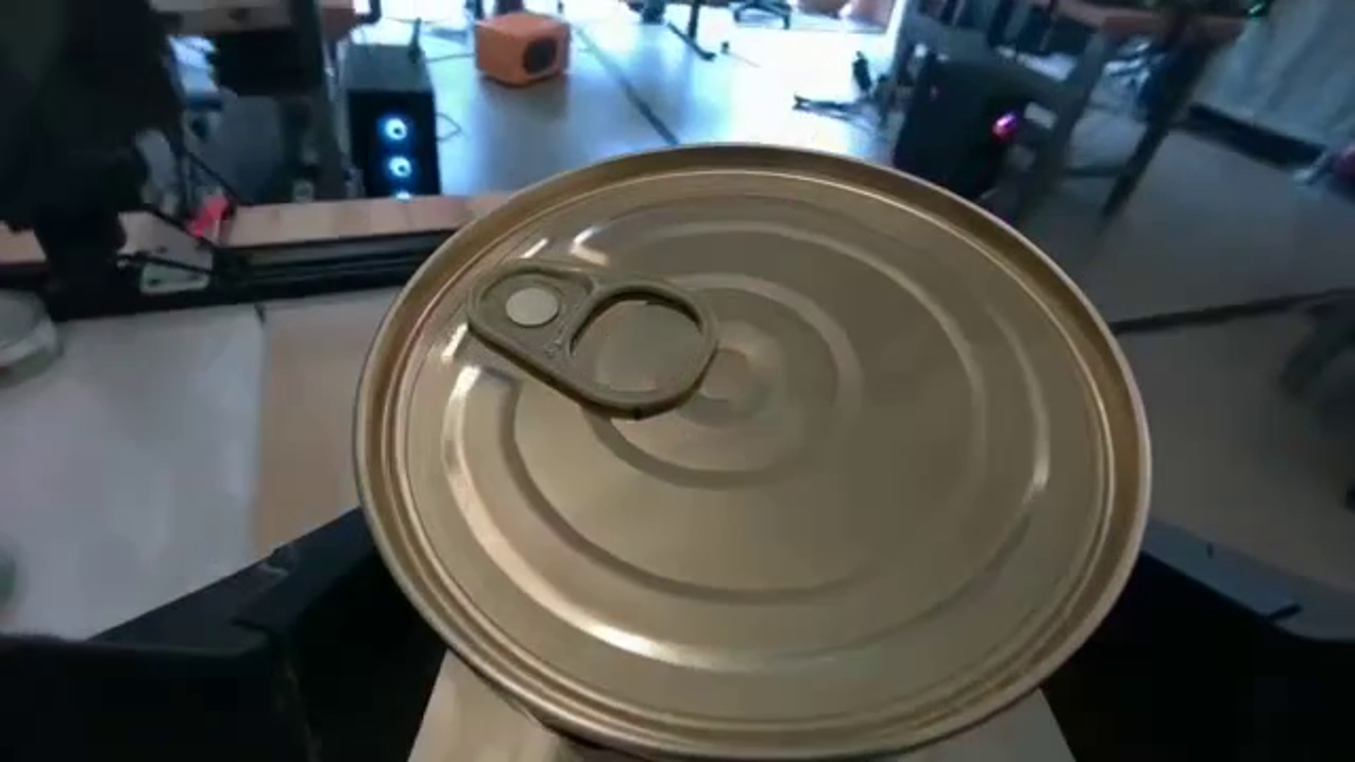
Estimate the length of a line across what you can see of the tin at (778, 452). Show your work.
True span ≈ 9.0 cm
Endpoints: (356, 452), (1148, 452)
Span in pixels = 1148 - 356 = 792 px
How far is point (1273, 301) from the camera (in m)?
2.825
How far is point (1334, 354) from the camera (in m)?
2.152
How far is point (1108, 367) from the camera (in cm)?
8.3
